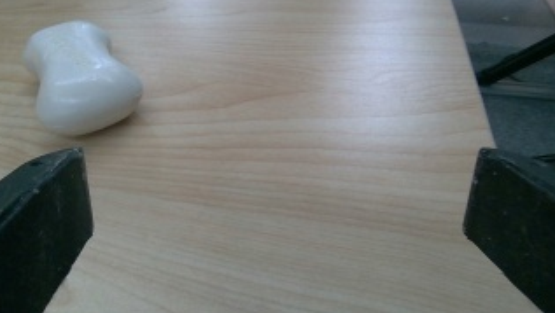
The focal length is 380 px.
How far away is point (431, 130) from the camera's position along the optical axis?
0.604 feet

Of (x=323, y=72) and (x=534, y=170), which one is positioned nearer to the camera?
(x=534, y=170)

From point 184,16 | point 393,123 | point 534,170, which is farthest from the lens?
point 184,16

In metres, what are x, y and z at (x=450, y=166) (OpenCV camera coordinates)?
(0.073, 0.004, 0.168)

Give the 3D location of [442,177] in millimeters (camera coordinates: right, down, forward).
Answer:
(68, 9, 164)

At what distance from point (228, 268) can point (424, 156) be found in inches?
3.86

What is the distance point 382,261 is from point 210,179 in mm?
76

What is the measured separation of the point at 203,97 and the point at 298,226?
0.320ft

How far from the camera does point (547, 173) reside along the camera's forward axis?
0.076m

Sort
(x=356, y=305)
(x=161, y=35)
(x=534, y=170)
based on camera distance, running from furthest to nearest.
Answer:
1. (x=161, y=35)
2. (x=356, y=305)
3. (x=534, y=170)

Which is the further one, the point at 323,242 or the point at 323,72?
the point at 323,72

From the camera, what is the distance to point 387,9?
0.904ft

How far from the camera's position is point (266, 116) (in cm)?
19.4

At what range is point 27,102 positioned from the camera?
0.210 m

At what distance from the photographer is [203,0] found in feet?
0.991

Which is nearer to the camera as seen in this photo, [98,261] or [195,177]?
[98,261]

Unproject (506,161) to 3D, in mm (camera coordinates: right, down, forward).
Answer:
(46, 1, 80)

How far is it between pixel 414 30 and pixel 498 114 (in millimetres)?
1001

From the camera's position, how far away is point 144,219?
15.0 centimetres

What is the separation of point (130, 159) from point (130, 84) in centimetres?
3.8

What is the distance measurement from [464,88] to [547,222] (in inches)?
5.95

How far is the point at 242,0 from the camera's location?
0.298 meters

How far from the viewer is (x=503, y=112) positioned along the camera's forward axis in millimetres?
1112
